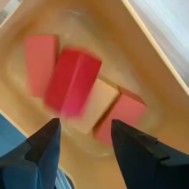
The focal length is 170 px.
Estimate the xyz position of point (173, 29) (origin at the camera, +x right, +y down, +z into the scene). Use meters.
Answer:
(0.077, -0.065, 0.186)

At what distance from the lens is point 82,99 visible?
6.41 inches

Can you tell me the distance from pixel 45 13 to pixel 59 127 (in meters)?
0.128

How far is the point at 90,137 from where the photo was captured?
0.220m

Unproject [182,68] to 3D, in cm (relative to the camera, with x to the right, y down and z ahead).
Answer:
(9.3, -2.7, 20.0)

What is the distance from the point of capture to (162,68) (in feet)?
0.420

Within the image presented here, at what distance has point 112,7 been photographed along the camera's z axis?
12.5 centimetres

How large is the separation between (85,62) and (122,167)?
89 mm

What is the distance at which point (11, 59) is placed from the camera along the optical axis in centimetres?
18.2

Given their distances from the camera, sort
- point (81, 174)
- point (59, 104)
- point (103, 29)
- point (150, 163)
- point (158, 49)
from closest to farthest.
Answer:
1. point (150, 163)
2. point (158, 49)
3. point (59, 104)
4. point (103, 29)
5. point (81, 174)

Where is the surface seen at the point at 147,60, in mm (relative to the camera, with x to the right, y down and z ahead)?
(41, -27, 146)

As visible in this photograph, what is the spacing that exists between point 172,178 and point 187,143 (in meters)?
0.135

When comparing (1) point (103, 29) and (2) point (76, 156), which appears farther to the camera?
(2) point (76, 156)

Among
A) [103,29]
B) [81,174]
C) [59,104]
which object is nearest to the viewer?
[59,104]

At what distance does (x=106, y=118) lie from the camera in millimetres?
182

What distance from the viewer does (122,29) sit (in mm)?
144

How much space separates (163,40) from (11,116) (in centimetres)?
17.1

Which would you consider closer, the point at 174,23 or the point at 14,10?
the point at 14,10

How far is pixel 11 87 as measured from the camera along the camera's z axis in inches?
7.28

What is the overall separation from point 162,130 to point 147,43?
0.127m

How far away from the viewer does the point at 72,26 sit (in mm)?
178

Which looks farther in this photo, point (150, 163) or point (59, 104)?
point (59, 104)

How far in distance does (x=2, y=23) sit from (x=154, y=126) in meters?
0.191
